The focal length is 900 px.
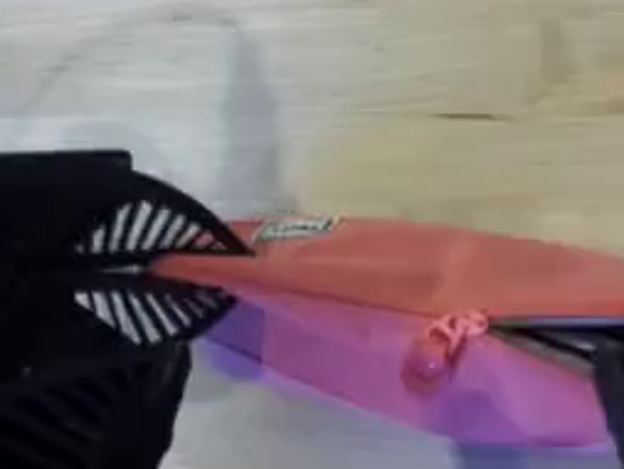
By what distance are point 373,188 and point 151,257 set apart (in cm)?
13.1

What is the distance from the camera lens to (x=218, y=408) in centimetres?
45.8

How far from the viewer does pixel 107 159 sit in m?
0.349

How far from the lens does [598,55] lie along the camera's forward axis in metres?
0.409

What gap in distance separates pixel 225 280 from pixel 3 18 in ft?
0.973

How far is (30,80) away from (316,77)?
0.183m

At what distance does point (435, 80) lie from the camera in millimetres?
440

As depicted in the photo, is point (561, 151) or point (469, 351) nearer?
point (469, 351)

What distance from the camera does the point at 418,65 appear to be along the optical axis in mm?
446

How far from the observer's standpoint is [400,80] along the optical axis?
0.448m

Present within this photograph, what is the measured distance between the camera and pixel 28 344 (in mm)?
340

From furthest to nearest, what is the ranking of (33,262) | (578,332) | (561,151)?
(561,151)
(33,262)
(578,332)

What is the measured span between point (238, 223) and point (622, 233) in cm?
16.9

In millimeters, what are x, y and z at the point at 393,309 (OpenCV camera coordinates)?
(30, 28, 329)

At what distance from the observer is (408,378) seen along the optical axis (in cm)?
33.2

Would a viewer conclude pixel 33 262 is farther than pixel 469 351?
Yes

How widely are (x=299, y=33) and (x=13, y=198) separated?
0.631 ft

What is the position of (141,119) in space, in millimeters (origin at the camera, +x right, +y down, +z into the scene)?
(-92, -62, 508)

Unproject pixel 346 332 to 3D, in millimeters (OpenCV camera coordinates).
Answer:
(13, 37, 338)

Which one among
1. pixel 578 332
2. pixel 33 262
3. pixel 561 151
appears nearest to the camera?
pixel 578 332

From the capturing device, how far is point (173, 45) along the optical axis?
509 millimetres

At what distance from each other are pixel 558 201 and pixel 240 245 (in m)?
0.147
